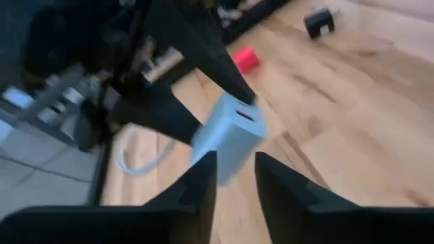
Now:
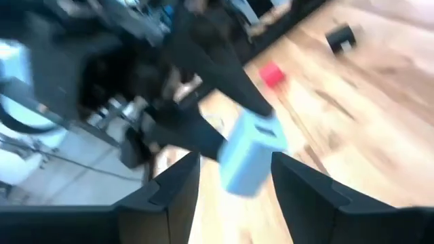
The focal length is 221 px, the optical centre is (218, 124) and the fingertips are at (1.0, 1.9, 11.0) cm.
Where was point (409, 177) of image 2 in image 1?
[400, 162]
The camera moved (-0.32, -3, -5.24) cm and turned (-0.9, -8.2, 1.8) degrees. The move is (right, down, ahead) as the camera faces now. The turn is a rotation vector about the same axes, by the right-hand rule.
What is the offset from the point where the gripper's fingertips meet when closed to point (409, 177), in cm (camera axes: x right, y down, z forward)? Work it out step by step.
In image 1: (400, 162)
Lens distortion: small
Without the rotation = (400, 162) rotated by (0.9, 8.2, -1.8) degrees = (461, 157)
Parallax in x = 461 - 409 = 52 px
Pixels from centre = 461 - 218 = 243 px
Depth = (focal length * move right - pixels from centre * move ahead) / parallax = (221 * (-0.32) - 243 * (-5.24)) / 52 = (-70.72 - (-1273.32)) / 52 = 1202.6 / 52 = 23.1 cm
Right of the camera ~ 20.2 cm
Down from the camera ~ 5.6 cm
Offset = (right, down, depth) - fingertips = (20.2, 5.6, 23.1) - (1.0, 1.9, 11.0) = (19.2, 3.7, 12.1) cm
Between the fingers? no
